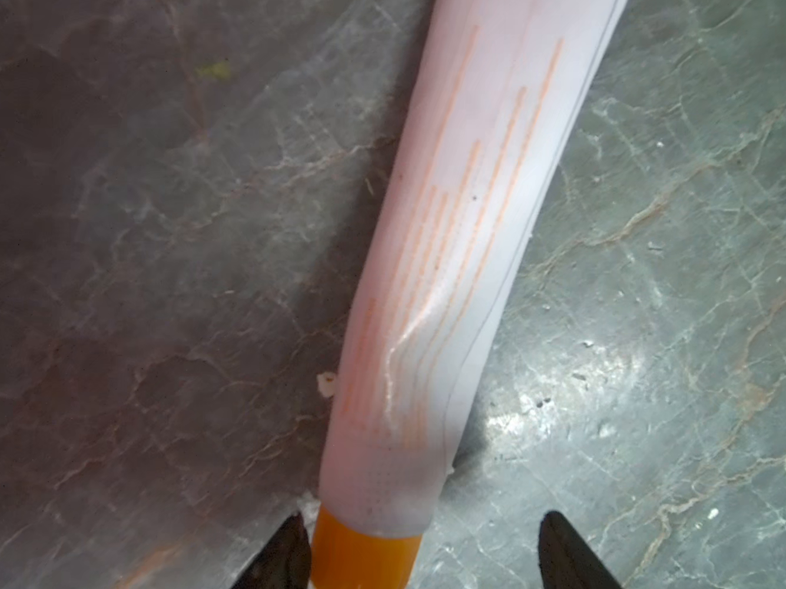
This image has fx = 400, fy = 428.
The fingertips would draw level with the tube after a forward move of 0.048 metres.
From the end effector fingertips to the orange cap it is 0.018 metres.
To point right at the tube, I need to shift 0.023 metres right and 0.103 metres up.
